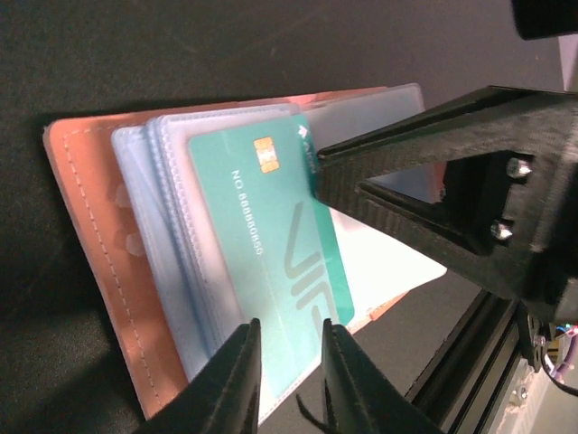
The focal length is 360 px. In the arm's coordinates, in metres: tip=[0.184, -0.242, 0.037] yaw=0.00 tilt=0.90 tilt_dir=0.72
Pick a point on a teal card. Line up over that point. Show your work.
Teal card: at (256, 169)
Where the gripper would land: (228, 324)
Gap right in the image ≈ -0.001 m
Gap up in the image ≈ 0.050 m
Image right, in the arm's axes = (cos(yaw), sin(yaw)) = (cos(0.00), sin(0.00)) = (1.000, 0.000)
Image up, in the arm's axes = (-sin(yaw), cos(yaw)) = (0.000, 1.000)
Move = gap right · image right + gap up · image up = -0.001 · (1.000, 0.000) + 0.050 · (0.000, 1.000) = (-0.001, 0.050) m
New position = tip + move = (0.184, -0.242) + (-0.001, 0.050) = (0.183, -0.192) m
Distance to move = √((-0.001)² + 0.050²) = 0.050 m
Already lined up (within 0.02 m)? 0.050 ≥ 0.02, so no
